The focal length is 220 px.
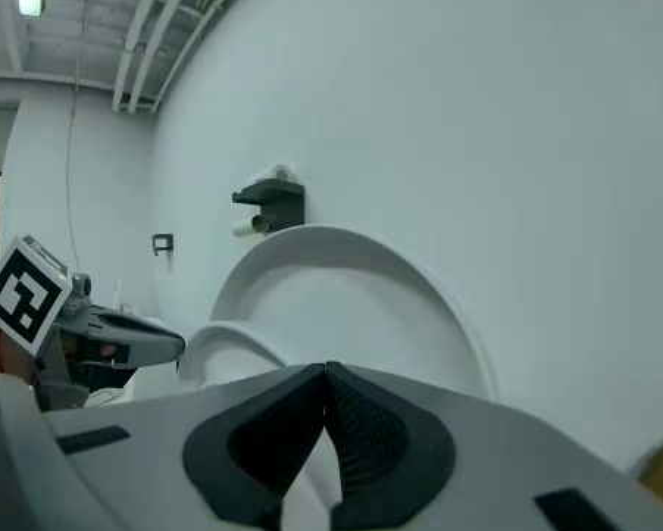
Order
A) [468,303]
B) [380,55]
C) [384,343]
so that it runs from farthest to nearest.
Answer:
[380,55] > [468,303] > [384,343]

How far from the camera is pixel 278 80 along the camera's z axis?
20.03 inches

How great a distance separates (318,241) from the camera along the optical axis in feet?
0.686

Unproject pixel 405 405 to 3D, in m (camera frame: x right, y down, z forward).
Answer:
(0.026, 0.049, 0.070)

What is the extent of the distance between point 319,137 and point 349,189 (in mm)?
148

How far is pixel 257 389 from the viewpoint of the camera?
8.2cm

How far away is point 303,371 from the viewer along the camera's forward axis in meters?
0.099

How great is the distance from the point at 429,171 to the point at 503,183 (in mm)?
108

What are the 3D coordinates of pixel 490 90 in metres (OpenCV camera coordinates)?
(0.237, -0.255, 0.233)

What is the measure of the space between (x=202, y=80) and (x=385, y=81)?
1231mm

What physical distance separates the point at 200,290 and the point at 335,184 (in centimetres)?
79.7

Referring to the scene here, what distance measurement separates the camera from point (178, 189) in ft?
3.486

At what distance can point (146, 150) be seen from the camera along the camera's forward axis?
1.734 m

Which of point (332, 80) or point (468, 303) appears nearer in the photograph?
point (468, 303)

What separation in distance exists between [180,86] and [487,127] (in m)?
2.042

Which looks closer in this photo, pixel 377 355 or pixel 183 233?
pixel 377 355

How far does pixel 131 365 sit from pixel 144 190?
8.230 feet

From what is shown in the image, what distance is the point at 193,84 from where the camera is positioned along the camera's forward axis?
100.3cm

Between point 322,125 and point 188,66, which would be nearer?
point 322,125

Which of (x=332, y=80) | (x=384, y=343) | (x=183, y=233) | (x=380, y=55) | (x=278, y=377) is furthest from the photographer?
(x=183, y=233)

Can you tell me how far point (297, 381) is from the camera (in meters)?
0.089

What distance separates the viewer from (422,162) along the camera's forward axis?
1.034 ft

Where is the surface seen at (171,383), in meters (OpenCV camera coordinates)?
(-0.685, 0.516, 0.773)
